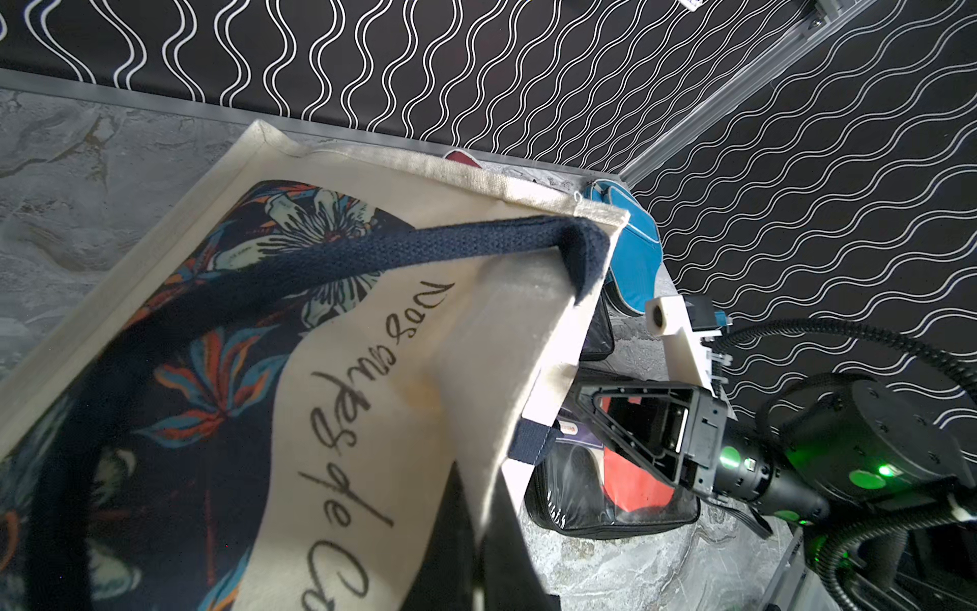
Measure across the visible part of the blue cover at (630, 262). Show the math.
Real size ≈ 25.5 cm
Opposite edges: (615, 183), (641, 315)
Size in the image = sqrt((641 - 615)^2 + (315 - 183)^2) = 135 px
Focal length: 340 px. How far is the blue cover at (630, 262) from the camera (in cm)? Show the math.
Distance from the camera = focal length * real size / size in the image = 340 * 25.5 / 135 = 64.2 cm
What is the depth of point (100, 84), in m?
0.328
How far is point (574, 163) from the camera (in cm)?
73.6
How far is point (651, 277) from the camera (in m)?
0.639
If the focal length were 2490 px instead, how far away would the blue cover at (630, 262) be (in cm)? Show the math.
Distance from the camera = focal length * real size / size in the image = 2490 * 25.5 / 135 = 470.3 cm
